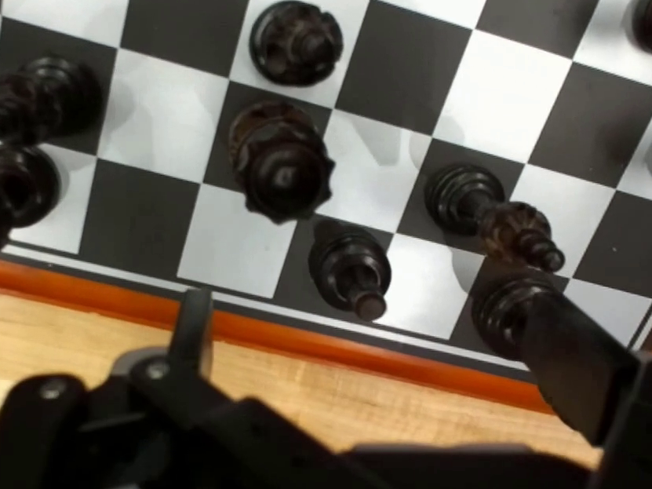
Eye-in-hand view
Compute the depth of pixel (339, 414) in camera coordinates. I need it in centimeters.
It's roughly 28.0 cm from the lens.
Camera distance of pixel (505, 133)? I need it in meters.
Roughly 0.225 m from the viewpoint.
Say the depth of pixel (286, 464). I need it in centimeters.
I'd say 8.2 cm.
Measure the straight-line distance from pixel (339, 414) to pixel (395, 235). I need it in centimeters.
Roughly 10.0 cm in a straight line.
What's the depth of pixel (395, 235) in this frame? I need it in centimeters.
23.3 cm, roughly.
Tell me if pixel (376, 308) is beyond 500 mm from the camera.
No
